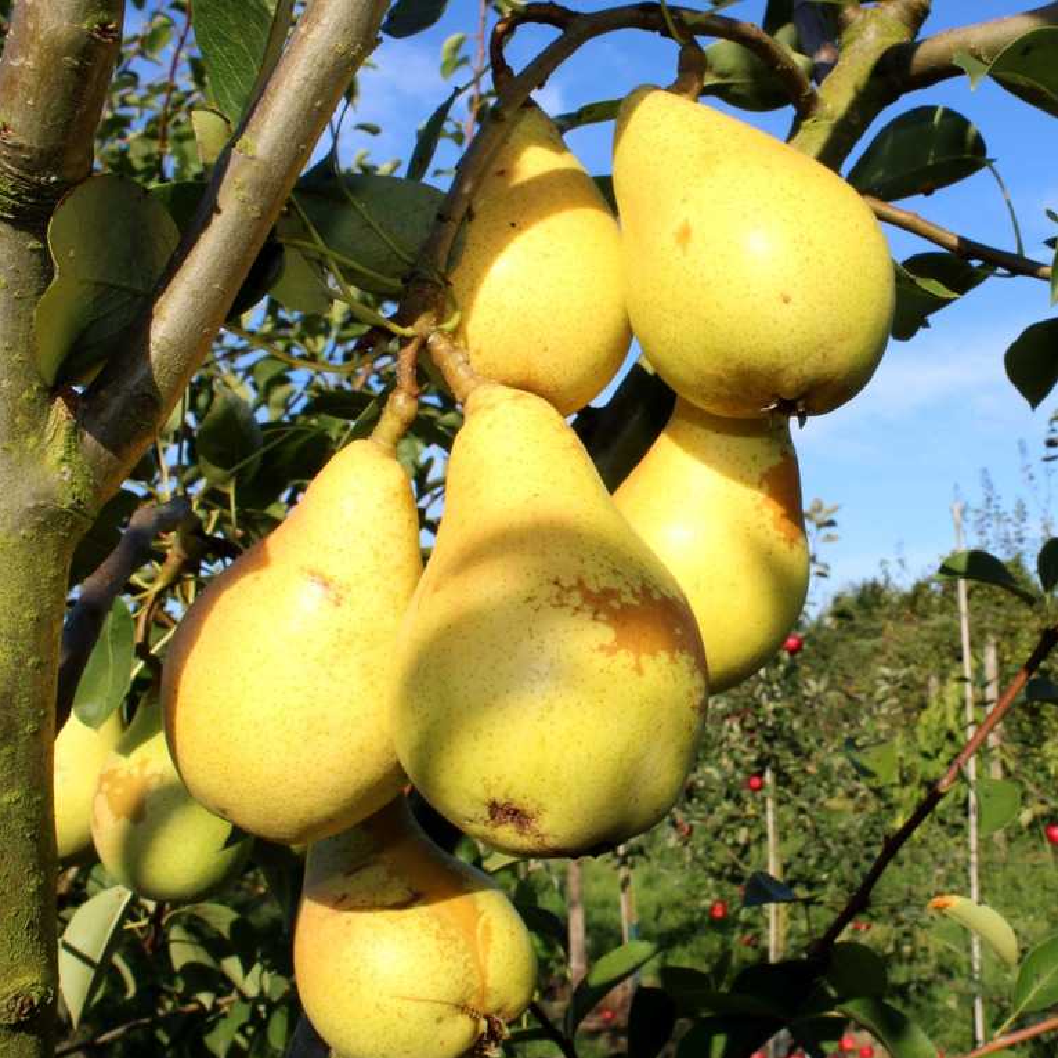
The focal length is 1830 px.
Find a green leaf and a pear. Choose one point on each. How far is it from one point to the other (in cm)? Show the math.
Green leaf: pixel (98, 274), depth ≈ 42.9 cm
Pear: pixel (542, 647), depth ≈ 40.9 cm
Offset in the image plane ≈ 13.7 cm
Depth offset = 42.9 − 40.9 = 2.0 cm
Straight-line distance = √(offset in the image plane² + depth offset²) = √(13.7² + 2.0²) = 13.8 cm
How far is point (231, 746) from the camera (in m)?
0.44
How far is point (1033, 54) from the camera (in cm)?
52.0
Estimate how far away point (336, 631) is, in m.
0.45
